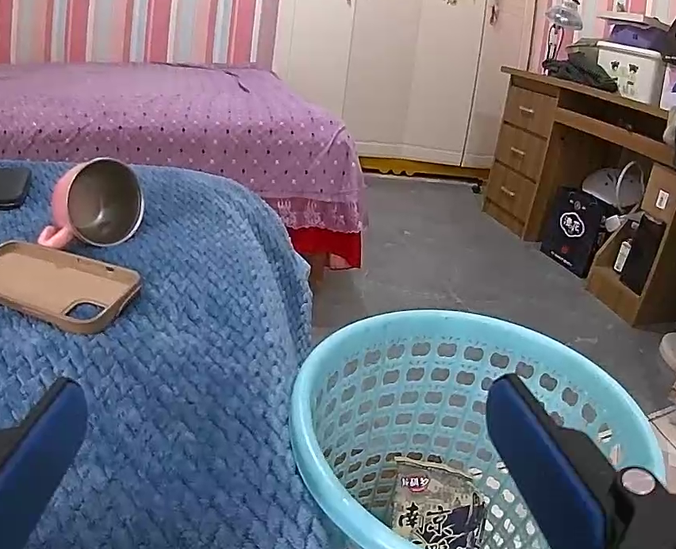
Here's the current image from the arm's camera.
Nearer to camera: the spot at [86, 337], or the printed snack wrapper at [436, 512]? The spot at [86, 337].
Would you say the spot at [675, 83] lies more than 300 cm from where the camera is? No.
